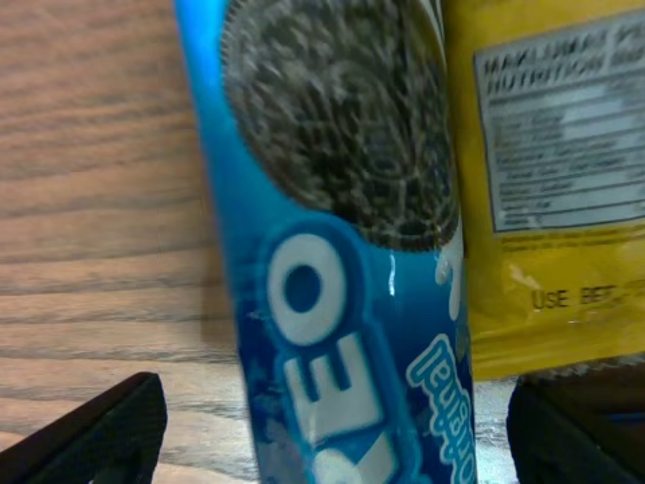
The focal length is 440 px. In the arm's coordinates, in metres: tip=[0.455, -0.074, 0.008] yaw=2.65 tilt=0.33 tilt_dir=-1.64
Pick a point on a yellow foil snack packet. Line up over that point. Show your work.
Yellow foil snack packet: at (605, 88)
Where the gripper would land: (327, 396)
Error right in the picture ≈ 0.043 m
Error up in the picture ≈ 0.061 m
Picture right, in the arm's axes = (cos(yaw), sin(yaw)) = (cos(2.65), sin(2.65)) = (-0.882, 0.472)
Picture up, in the arm's axes = (-sin(yaw), cos(yaw)) = (-0.472, -0.882)
Move = error right × picture right + error up × picture up = 0.043 × (-0.882, 0.472) + 0.061 × (-0.472, -0.882) = (-0.067, -0.034) m
New position = tip + move = (0.455, -0.074) + (-0.067, -0.034) = (0.388, -0.108) m
Length of the move = √((-0.067)² + (-0.034)²) = 0.075 m
Lined up to begin with (within 0.02 m)? 0.075 ≥ 0.02, so no
